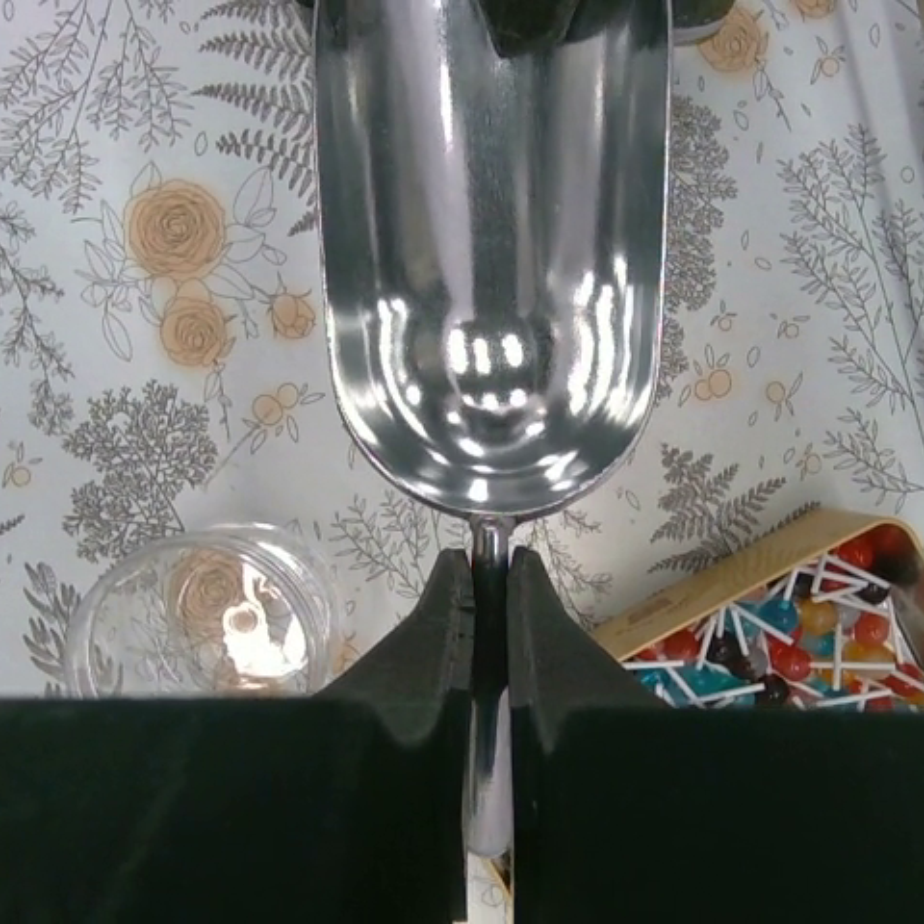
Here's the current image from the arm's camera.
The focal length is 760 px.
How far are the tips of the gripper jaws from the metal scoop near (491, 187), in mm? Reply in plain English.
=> From the end effector fingertips to the metal scoop near (491, 187) it is 71 millimeters.
